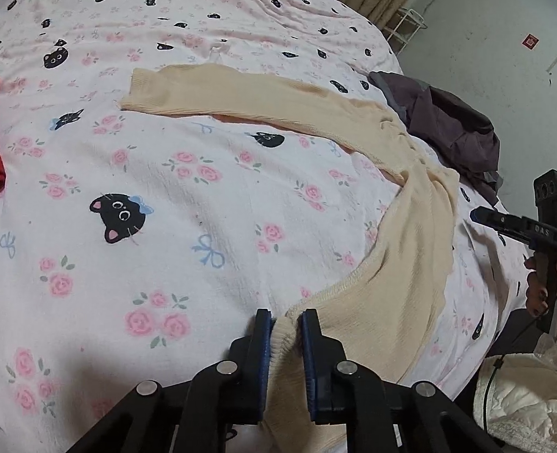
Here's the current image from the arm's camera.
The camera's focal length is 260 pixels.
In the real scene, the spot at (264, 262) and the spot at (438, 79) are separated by 203.2 centimeters, point to point.
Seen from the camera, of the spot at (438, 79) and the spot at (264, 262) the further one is the spot at (438, 79).
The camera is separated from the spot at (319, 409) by 6.1 centimeters.
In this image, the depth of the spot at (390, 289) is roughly 15.6 centimeters.
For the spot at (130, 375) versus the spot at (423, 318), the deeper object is the spot at (423, 318).
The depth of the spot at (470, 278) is 22.7 centimeters.
